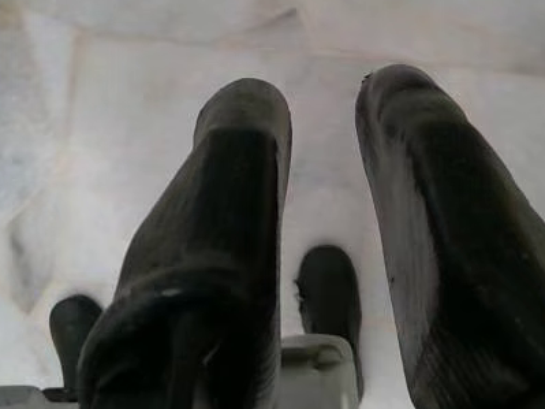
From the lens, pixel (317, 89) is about 637 millimetres away.
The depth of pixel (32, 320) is 706 millimetres.
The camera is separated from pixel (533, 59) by 600 millimetres.
